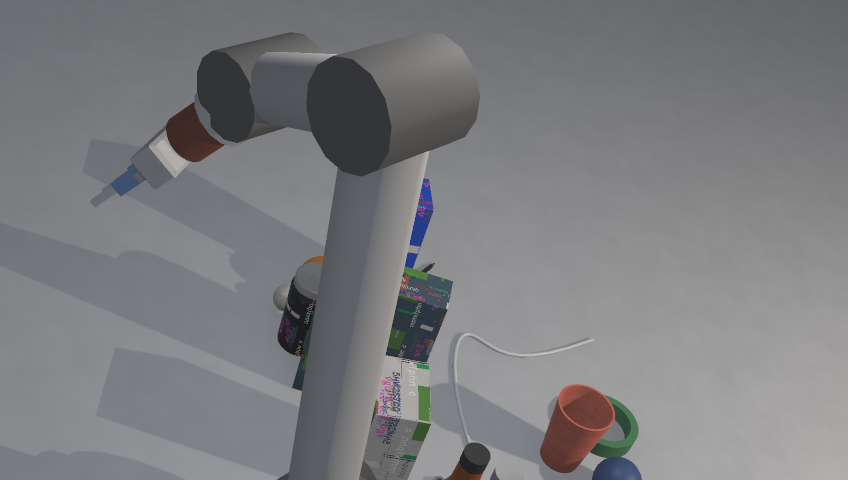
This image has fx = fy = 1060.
Input: Estimate how far from the lens the spot at (326, 405) is. Tell me briefly.
Output: About 1.03 meters.
Input: Estimate how far from the lens the box near (399, 418) is. Tell me briefly.
Output: About 1.23 meters.
Input: Estimate how far from the lens the cup near (571, 437) is. Tell me briefly.
Output: About 1.40 meters.
Input: Estimate how far from the lens the spot at (663, 425) is. Tell me briefly.
Output: About 1.58 meters.
